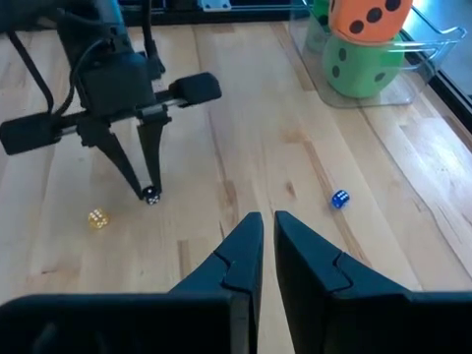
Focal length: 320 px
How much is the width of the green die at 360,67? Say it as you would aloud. ten centimetres
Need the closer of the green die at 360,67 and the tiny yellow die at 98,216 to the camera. the tiny yellow die
